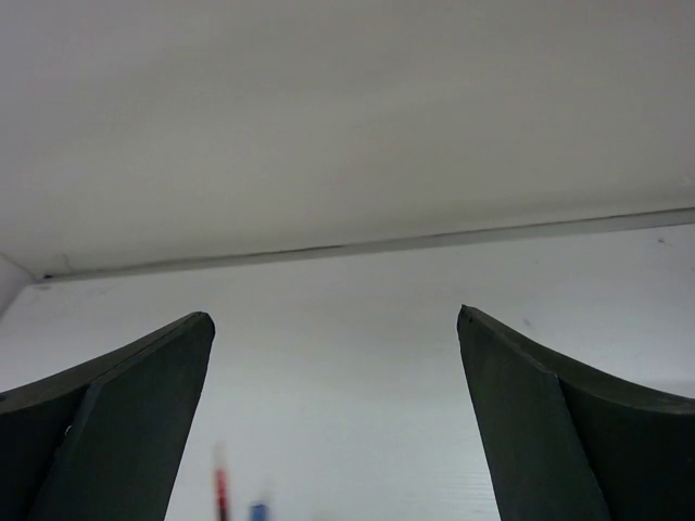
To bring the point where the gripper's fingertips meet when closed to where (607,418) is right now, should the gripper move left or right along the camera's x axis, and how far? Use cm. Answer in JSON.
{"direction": "right", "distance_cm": 4.4}

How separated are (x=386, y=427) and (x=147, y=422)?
0.356m

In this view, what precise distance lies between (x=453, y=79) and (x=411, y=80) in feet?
0.130

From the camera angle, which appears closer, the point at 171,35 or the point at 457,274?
the point at 171,35

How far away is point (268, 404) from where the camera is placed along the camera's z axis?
478 mm

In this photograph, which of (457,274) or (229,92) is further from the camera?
(457,274)

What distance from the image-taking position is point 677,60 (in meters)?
0.371

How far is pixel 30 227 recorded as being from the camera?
25.88 inches

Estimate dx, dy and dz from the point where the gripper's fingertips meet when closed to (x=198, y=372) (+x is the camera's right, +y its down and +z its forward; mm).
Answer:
(-42, 15, -15)

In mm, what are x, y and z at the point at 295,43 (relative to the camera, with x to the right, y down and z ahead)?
(-49, -201, 390)

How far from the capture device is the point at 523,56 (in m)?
0.380

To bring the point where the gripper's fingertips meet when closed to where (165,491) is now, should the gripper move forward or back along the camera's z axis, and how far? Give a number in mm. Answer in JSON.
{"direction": "back", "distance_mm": 38}

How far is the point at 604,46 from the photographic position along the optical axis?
0.366 meters

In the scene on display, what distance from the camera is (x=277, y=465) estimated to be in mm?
431

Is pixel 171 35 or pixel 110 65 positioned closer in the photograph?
pixel 171 35

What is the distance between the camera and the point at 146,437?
101 mm

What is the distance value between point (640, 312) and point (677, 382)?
74 millimetres

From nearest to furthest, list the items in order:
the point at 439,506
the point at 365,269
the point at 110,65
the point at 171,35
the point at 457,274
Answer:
the point at 439,506
the point at 171,35
the point at 110,65
the point at 457,274
the point at 365,269

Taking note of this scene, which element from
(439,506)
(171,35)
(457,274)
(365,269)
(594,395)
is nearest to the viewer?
(594,395)

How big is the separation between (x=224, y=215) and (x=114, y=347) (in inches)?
9.70

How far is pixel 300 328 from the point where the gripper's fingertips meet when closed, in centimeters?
39.0

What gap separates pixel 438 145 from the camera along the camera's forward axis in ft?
1.524

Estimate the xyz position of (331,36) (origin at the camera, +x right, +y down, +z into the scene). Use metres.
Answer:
(-0.016, -0.204, 0.382)

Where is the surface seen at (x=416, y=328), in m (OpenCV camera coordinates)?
(0.075, 0.073, 0.483)

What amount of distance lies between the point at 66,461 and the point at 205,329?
69 millimetres

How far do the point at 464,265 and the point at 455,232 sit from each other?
65 mm

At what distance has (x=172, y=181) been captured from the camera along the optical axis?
1.799ft
